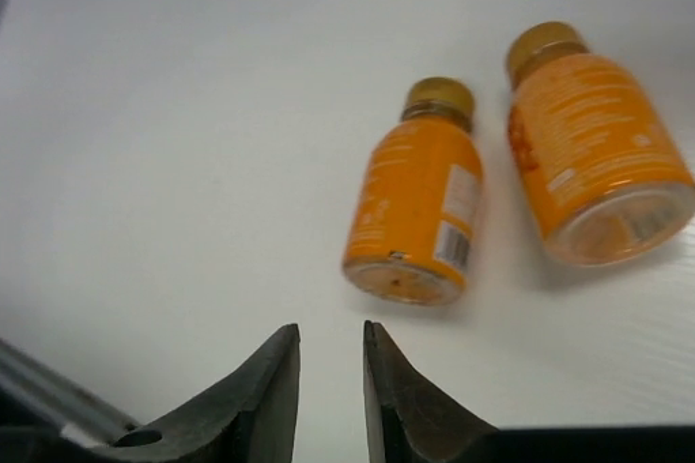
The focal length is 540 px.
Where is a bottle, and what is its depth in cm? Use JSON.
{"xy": [608, 181], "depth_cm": 20.5}
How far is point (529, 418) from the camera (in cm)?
26.7
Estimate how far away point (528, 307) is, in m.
0.28
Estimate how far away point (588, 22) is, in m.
0.29
